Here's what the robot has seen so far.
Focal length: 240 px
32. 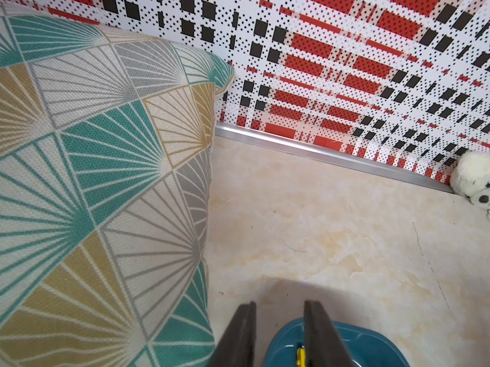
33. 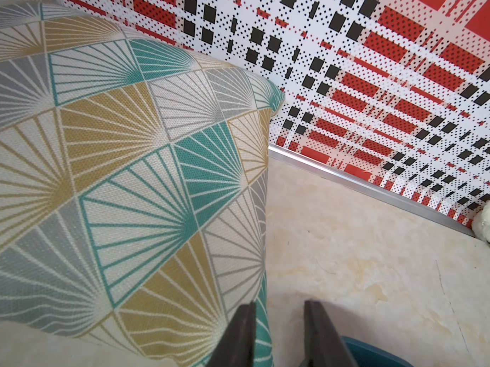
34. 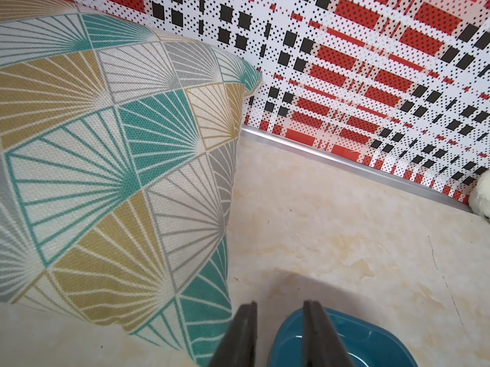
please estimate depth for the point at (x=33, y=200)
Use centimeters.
17 centimeters.
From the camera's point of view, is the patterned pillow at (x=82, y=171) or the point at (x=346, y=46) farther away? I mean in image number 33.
The point at (x=346, y=46).
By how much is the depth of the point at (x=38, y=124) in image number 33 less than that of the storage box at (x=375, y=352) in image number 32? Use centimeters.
7 centimeters.
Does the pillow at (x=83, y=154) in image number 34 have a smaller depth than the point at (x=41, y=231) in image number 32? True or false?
False.
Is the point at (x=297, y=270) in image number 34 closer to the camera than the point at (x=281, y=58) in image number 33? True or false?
True.
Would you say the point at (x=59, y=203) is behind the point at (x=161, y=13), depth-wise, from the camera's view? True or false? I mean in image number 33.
False.
